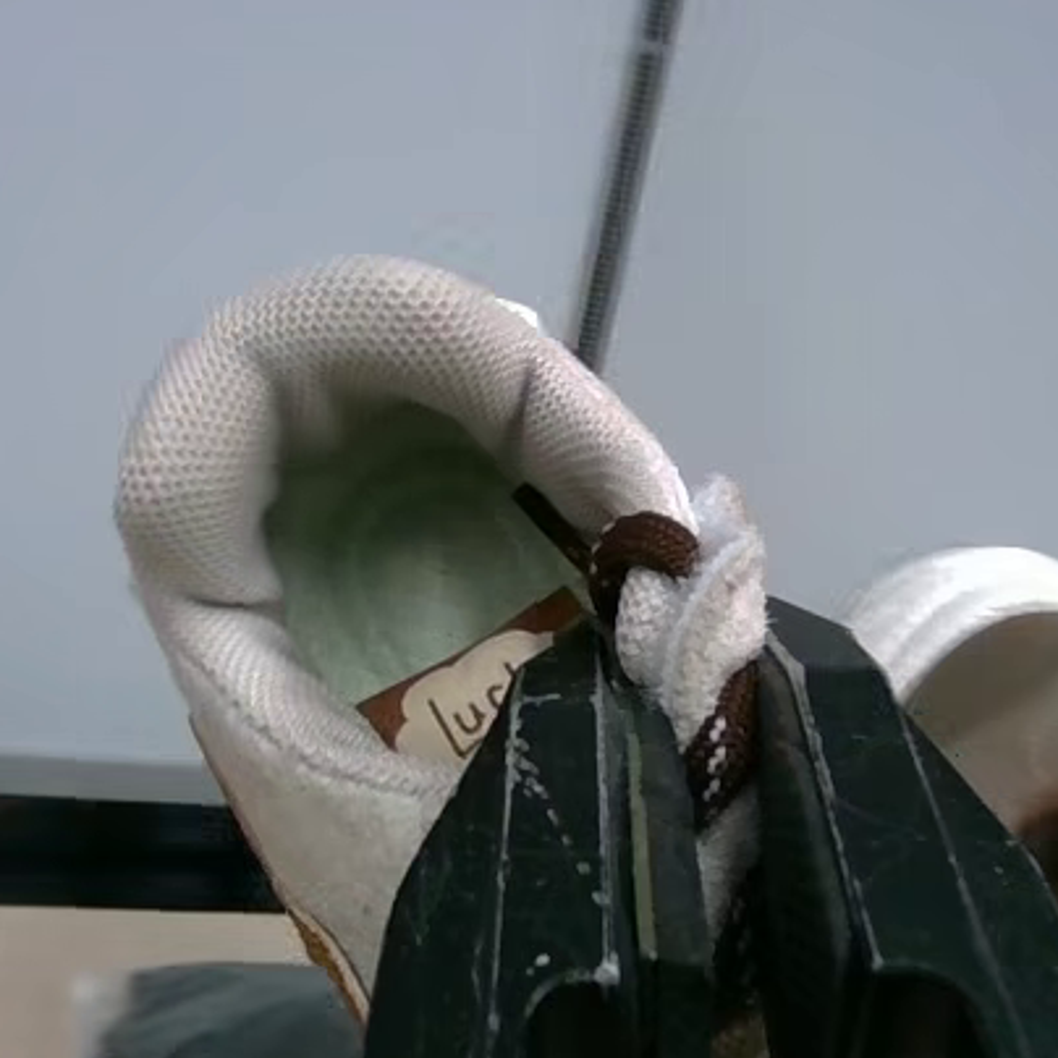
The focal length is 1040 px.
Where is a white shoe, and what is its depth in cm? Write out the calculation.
Position in the image: (365, 394)
Edges: (191, 719), (659, 446)
Size in the image = √((659 − 191)² + (719 − 446)²) = 542 px
True size ≈ 5.2 cm
Depth = focal length × true size / size in the image = 1040 × 5.2 / 542 = 10.0 cm
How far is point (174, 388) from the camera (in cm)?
8.9
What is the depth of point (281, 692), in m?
0.10
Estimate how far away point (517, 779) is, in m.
0.07
